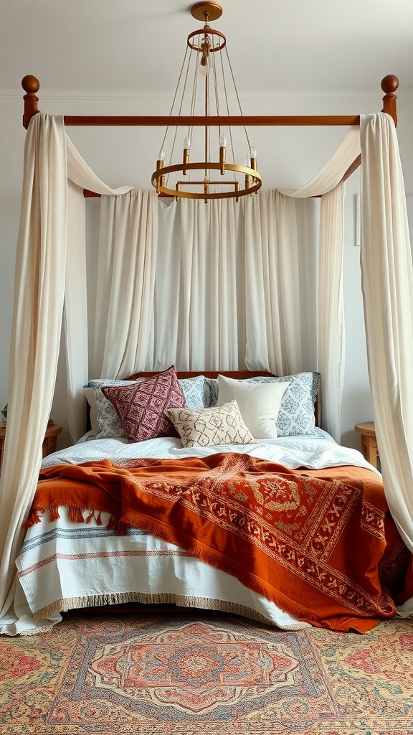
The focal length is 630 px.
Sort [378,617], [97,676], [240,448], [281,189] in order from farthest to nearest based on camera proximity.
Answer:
1. [281,189]
2. [240,448]
3. [378,617]
4. [97,676]

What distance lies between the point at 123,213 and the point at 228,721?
11.6 feet

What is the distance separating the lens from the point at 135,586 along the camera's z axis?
2756 millimetres

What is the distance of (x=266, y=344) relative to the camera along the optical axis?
4.72m

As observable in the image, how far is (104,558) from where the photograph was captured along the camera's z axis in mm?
2762

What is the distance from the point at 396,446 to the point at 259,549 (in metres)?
0.76

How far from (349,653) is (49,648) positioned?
1199 millimetres

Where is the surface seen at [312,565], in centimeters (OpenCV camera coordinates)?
(46, 87, 278)

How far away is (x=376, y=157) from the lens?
2.89 meters

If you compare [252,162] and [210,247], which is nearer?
[252,162]

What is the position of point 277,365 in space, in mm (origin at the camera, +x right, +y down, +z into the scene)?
(532, -13, 4715)

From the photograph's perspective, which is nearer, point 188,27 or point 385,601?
point 385,601

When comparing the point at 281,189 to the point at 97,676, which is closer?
the point at 97,676

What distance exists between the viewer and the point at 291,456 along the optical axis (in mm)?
3463

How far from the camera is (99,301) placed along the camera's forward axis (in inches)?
186

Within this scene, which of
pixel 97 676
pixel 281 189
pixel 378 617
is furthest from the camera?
pixel 281 189

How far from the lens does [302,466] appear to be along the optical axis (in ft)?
10.5

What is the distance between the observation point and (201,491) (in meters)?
2.83

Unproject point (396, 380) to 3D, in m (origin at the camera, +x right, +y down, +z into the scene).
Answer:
(0.83, 0.06, 2.78)

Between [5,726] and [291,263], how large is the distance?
353 cm

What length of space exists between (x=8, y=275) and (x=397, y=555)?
3.39 m

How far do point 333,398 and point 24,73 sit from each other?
3.12m

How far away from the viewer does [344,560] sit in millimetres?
2793
